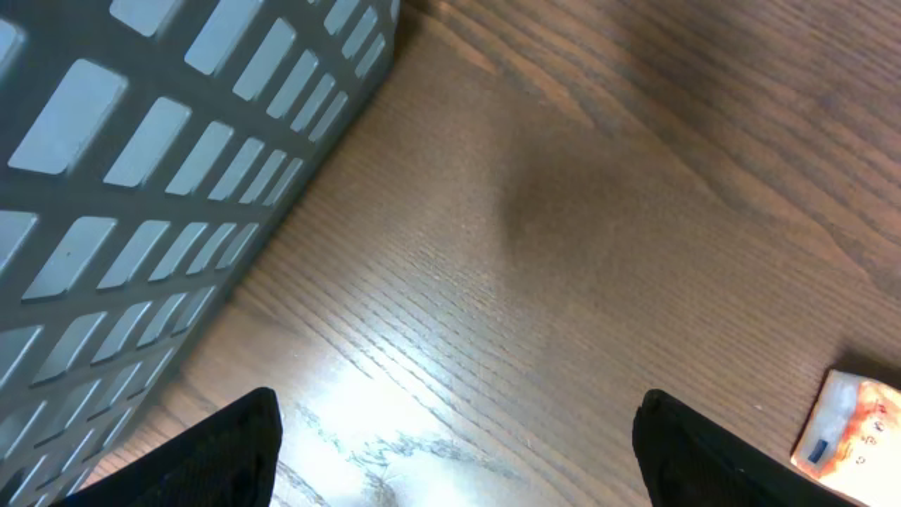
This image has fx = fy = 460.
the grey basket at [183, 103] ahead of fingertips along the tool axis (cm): 5.4
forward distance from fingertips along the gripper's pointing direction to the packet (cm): 8.3
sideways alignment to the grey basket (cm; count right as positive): -7.0
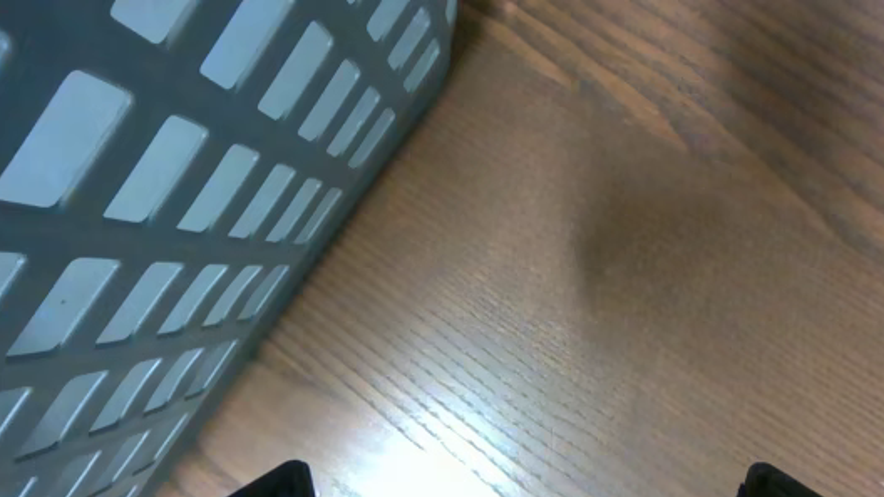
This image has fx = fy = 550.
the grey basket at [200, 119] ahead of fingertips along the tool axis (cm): 5.4
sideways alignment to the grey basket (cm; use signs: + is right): -7.0
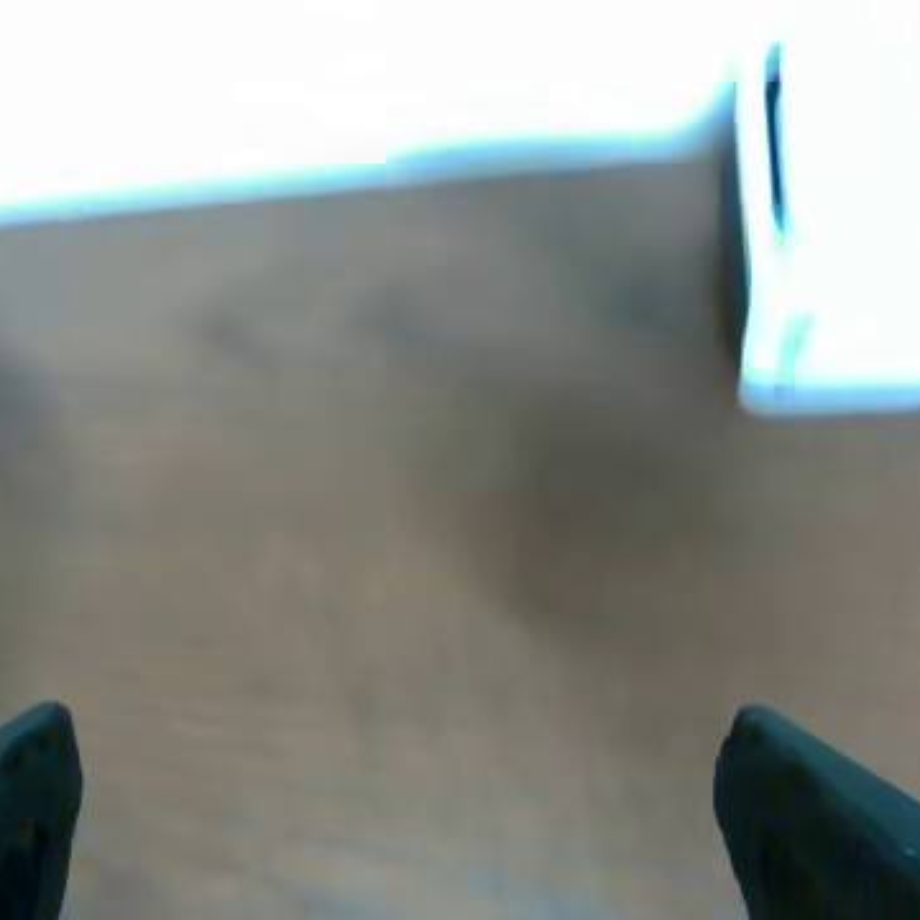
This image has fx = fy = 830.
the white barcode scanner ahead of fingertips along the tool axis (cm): 22.8
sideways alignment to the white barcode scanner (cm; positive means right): 17.3
